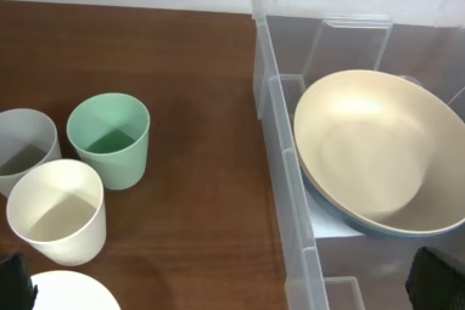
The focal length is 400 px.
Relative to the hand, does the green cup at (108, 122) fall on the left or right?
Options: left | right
left
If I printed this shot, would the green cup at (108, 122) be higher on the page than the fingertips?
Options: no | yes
yes
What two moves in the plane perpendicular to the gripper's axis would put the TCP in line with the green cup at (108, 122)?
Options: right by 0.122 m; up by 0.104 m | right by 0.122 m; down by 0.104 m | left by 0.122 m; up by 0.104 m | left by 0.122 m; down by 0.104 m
left by 0.122 m; down by 0.104 m
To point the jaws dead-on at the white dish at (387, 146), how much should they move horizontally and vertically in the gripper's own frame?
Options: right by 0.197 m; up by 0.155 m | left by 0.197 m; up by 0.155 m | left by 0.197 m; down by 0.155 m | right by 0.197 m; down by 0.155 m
right by 0.197 m; down by 0.155 m
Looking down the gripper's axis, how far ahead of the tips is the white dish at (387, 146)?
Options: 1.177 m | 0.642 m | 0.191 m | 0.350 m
0.350 m
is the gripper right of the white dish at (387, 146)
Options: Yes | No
No
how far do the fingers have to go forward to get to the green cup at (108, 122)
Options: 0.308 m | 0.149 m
0.308 m
